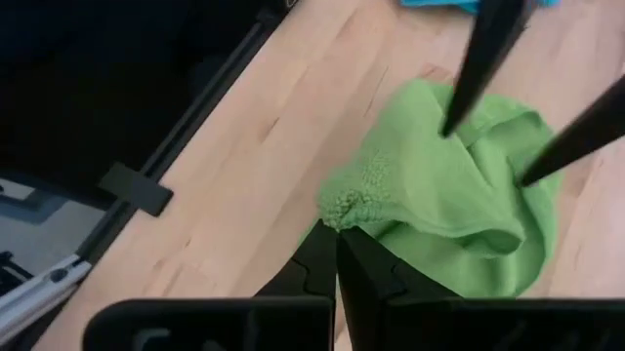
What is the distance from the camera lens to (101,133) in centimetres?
49.3

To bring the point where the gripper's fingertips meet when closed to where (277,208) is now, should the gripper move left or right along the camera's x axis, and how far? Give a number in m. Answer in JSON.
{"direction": "left", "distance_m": 0.038}

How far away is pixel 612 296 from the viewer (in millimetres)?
272

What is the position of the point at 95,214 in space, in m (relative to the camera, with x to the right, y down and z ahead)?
(-0.200, 0.034, 0.292)

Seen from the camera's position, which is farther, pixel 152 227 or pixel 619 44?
pixel 619 44

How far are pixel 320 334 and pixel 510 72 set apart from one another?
1.257ft

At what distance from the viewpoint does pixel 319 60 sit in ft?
1.05

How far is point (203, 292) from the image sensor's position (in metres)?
0.26

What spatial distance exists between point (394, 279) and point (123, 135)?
0.54 m

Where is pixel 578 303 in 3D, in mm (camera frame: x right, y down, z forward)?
(30, 14, 35)

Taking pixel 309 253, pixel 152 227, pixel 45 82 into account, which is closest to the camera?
pixel 309 253

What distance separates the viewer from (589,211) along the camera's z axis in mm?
292

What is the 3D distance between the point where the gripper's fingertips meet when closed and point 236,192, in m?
0.19

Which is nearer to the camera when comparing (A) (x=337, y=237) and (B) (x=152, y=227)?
(A) (x=337, y=237)

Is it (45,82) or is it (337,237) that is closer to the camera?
(337,237)

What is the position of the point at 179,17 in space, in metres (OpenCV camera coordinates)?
(-0.233, -0.287, 0.562)

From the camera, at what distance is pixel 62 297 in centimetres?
24.2

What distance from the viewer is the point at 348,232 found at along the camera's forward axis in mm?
94

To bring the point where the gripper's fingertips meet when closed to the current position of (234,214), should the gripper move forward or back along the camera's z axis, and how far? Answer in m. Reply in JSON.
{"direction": "forward", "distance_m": 0.165}

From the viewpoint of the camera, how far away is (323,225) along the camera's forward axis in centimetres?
9.9

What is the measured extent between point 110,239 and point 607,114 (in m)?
0.32

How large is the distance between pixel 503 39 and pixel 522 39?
0.963 feet

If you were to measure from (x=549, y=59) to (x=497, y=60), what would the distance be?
0.966ft

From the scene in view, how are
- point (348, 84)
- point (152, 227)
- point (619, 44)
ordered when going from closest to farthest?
point (152, 227)
point (348, 84)
point (619, 44)

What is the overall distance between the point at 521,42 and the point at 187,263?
0.41 m

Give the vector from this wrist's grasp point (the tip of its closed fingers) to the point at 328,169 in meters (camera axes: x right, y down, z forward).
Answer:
(0.007, -0.026, 0.180)

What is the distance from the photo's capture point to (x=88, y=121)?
19.50 inches
